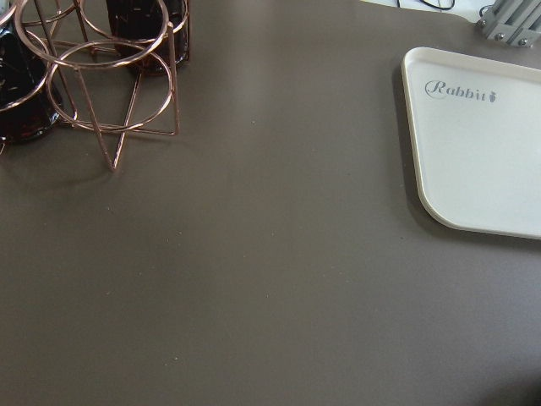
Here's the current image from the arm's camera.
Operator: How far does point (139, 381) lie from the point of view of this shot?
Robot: 25.6cm.
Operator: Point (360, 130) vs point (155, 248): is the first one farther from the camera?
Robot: Yep.
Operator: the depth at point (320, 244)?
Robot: 32.4cm.
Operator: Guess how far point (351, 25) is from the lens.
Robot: 45.6cm.
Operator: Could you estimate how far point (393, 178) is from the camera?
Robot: 36.7cm.
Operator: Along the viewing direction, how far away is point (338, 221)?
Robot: 33.6cm.
